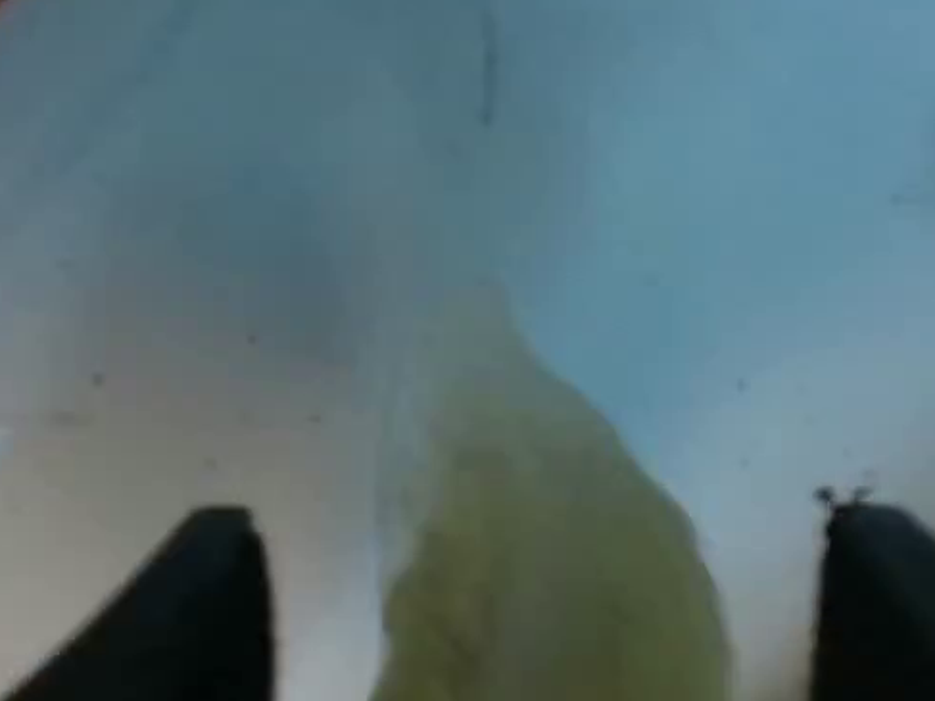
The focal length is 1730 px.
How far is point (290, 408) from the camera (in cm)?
14.4
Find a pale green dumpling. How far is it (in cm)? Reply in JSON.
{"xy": [544, 527], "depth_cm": 14.1}
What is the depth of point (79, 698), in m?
0.089
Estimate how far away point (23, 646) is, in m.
0.140
